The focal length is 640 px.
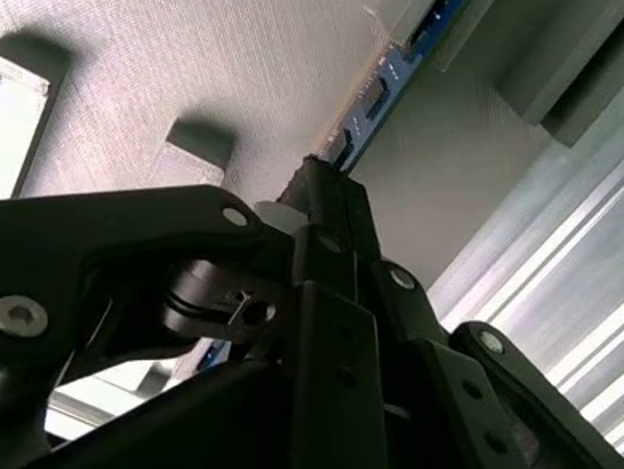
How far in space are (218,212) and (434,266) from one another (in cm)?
9.5

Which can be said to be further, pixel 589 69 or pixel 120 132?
pixel 120 132

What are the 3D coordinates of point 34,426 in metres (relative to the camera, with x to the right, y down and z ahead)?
(-0.033, 0.023, 0.073)

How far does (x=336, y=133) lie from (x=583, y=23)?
0.06 metres

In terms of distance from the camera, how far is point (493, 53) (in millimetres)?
160

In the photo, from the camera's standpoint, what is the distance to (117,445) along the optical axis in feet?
0.22

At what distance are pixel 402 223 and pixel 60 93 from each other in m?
0.10

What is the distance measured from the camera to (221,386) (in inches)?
3.25

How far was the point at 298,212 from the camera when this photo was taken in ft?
0.46

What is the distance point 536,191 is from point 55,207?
0.14 meters

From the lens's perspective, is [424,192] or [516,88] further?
[424,192]

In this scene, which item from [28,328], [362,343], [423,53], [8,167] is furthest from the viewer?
[8,167]

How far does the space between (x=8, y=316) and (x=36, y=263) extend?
0.01 metres

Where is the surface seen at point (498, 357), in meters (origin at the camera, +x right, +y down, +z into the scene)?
(0.035, 0.023, 0.121)

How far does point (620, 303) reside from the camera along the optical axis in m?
0.21

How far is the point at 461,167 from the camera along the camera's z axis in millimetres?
176

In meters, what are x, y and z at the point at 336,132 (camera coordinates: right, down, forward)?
(0.006, -0.027, 0.166)

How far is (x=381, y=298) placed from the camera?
0.12 metres

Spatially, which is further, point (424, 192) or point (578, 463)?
point (424, 192)

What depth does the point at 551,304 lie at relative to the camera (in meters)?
0.21

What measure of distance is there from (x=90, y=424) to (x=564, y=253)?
0.17 meters

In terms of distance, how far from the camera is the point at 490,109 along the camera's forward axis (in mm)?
168

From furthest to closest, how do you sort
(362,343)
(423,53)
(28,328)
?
1. (423,53)
2. (362,343)
3. (28,328)
